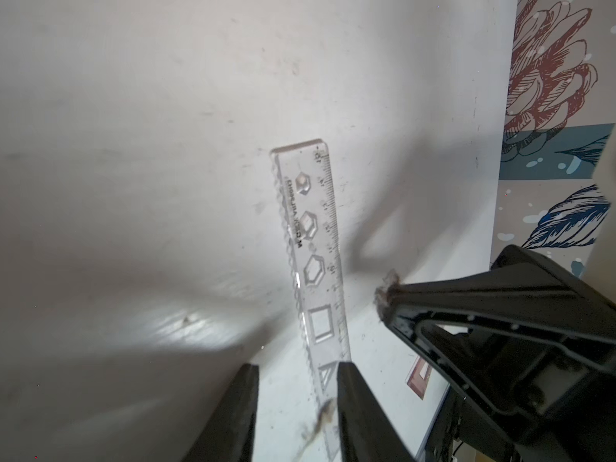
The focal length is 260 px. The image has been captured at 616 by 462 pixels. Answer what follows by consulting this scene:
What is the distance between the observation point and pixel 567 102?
18.22 inches

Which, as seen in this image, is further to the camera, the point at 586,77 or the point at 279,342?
the point at 586,77

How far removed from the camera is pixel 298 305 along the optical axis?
0.115 meters

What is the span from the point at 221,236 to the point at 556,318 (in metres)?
0.133

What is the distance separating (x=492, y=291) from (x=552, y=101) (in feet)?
1.826

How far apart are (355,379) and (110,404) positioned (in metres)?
0.068

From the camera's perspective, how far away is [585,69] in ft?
1.444

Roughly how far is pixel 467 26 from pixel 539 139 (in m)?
0.384

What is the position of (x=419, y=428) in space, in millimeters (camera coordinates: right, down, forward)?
(118, 197, 284)

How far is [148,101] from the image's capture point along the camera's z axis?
0.199ft

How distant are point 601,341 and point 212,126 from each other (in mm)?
156

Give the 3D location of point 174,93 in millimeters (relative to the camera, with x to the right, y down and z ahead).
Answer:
(-34, -33, 64)

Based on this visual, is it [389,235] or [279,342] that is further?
[389,235]

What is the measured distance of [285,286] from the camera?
10.7cm

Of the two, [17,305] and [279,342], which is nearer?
[17,305]

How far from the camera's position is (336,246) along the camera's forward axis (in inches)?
5.07

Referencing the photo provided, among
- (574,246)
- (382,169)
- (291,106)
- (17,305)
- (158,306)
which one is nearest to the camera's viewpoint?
(17,305)

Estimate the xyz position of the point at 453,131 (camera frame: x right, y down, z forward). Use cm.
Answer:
(13.8, -8.9, 24.9)

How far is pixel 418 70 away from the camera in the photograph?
0.564 ft

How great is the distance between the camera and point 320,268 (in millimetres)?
122

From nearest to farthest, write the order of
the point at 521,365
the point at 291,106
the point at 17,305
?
the point at 17,305
the point at 291,106
the point at 521,365

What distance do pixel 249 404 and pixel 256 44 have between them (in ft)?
0.343

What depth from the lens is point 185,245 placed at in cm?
7.4
